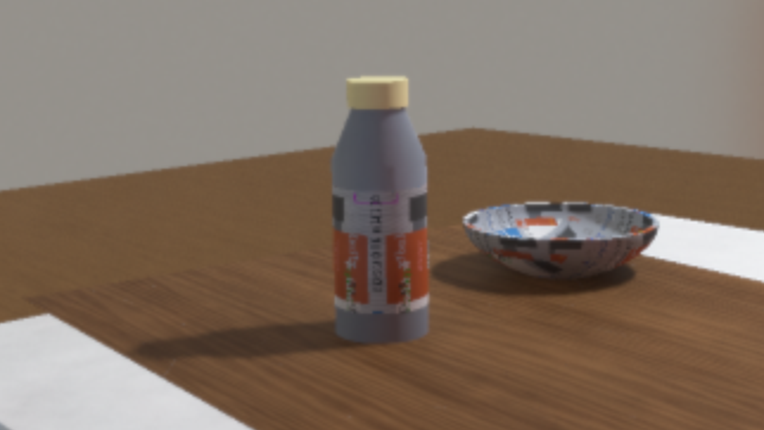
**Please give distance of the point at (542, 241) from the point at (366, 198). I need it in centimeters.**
13.9

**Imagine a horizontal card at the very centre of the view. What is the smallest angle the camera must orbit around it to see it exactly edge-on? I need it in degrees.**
11

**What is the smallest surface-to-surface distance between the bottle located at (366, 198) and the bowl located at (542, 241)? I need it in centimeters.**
8.2

